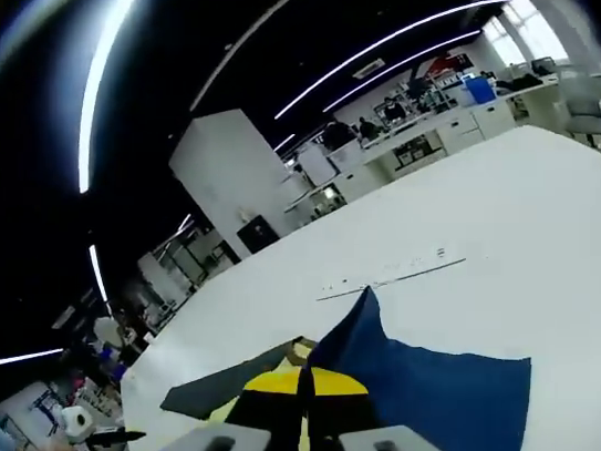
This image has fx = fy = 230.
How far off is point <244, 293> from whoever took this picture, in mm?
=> approx. 851 millimeters
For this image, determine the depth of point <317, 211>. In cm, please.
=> approx. 315.4 centimeters
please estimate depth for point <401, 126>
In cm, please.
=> approx. 406.9 centimeters
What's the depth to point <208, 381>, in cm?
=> approx. 40.5 centimeters
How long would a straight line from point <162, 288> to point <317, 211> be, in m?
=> approx. 4.168 meters
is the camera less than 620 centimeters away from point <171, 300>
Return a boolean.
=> true
